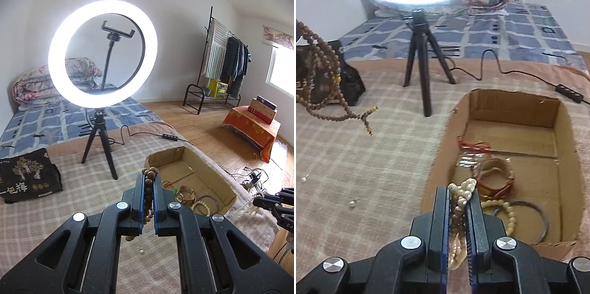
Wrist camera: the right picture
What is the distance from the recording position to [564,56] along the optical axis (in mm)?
694

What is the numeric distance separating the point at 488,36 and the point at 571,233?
797 mm

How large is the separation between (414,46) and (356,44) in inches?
21.12

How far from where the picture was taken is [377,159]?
1.297 ft

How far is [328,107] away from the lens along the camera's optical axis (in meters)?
0.53

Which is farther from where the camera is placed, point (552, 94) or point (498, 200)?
point (552, 94)

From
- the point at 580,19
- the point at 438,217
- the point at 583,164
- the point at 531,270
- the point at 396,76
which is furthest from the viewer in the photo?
the point at 580,19

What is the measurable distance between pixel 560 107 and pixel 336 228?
38.6 cm

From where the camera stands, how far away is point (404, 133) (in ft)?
1.44

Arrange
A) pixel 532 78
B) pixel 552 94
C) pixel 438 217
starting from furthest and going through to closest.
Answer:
pixel 532 78, pixel 552 94, pixel 438 217

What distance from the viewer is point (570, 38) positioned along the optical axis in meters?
1.46

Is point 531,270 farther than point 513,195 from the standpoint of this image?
No

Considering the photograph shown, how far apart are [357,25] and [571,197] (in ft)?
4.15

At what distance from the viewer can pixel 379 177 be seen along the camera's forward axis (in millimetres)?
368

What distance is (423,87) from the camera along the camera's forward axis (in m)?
0.47

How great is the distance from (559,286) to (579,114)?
0.46 m

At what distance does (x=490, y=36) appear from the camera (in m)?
0.84

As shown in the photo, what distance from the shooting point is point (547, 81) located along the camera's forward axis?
1.795ft

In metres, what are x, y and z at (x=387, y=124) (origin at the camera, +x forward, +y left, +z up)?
(0.461, 0.105, 0.042)

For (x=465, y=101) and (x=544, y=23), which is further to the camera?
(x=544, y=23)

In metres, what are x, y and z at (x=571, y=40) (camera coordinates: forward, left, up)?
(1.469, -0.898, 0.737)

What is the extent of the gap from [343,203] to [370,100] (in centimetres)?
27.1

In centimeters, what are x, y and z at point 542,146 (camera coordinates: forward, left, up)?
(37.6, -15.8, -0.1)
